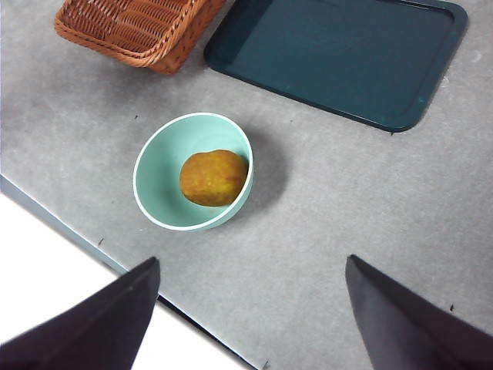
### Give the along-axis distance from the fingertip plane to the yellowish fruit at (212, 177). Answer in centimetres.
Around 20.5 cm

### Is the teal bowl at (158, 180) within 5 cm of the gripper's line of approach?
Nope

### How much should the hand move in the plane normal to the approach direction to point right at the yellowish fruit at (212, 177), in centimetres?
Left: 3.8 cm and down: 4.2 cm

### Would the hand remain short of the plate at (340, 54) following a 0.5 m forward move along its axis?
Nope

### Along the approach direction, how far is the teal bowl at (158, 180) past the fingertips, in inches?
Around 9.1 in

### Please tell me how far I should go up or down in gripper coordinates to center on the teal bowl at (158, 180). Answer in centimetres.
Down: 5.5 cm

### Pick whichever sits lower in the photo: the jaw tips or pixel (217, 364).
Pixel (217, 364)

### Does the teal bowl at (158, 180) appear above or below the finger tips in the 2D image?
Above

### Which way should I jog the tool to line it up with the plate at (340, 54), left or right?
Right

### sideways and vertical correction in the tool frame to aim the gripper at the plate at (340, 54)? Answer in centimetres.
Right: 9.7 cm and up: 6.6 cm

